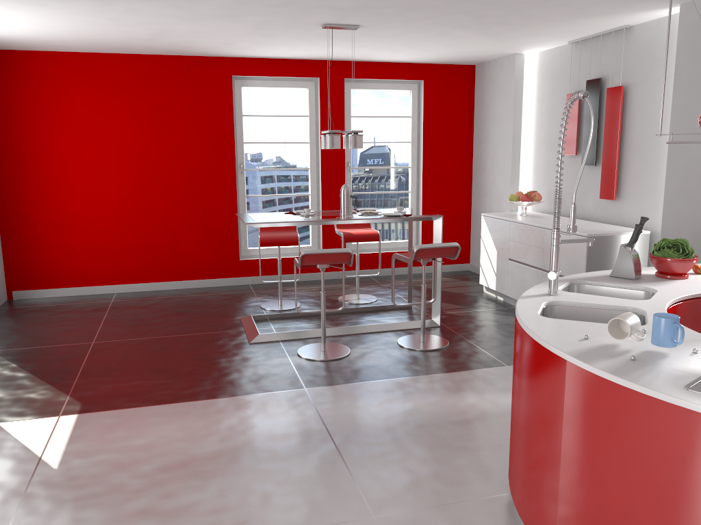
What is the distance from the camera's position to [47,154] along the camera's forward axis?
6.44m

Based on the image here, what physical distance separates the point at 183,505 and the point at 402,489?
1.00m

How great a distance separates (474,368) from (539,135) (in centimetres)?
336

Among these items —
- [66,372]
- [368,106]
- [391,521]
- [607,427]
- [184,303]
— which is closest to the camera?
[607,427]

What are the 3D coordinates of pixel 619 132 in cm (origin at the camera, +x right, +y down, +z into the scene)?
(238, -115, 537)

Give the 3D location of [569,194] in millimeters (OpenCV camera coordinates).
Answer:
(2236, -696, 6206)

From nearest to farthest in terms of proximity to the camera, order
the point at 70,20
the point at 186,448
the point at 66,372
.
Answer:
the point at 186,448 → the point at 66,372 → the point at 70,20

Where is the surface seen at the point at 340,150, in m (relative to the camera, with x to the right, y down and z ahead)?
(-0.12, -1.35, 7.27)

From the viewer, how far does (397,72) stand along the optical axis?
23.9 feet

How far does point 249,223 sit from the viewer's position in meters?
4.82

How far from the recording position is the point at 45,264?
662 centimetres

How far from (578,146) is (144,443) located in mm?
4833

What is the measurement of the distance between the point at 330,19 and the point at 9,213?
159 inches

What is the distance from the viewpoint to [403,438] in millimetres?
3325

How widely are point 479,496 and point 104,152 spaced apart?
18.1 ft

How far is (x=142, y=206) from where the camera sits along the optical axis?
678 centimetres

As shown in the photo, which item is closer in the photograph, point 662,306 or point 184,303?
point 662,306

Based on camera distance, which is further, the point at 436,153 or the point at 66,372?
the point at 436,153

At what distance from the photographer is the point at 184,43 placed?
590cm

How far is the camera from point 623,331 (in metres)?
2.17

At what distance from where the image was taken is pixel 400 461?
3083mm

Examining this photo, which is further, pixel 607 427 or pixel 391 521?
pixel 391 521

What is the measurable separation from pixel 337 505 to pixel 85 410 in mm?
1877
